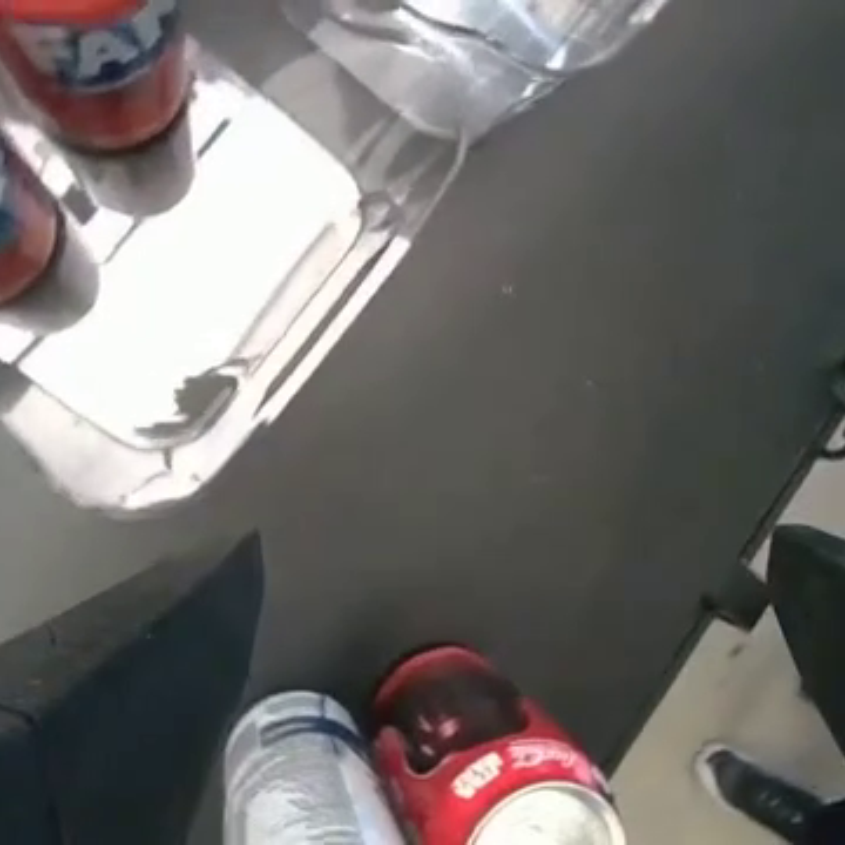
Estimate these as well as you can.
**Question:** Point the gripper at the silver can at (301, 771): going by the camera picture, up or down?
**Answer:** Down.

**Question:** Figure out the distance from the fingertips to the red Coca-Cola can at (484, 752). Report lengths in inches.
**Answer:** 6.1 inches.

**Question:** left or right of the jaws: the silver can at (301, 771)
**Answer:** Left.

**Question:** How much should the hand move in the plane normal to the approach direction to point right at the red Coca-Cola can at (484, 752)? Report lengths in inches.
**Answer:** 0.1 inches to the right; 4.8 inches down.

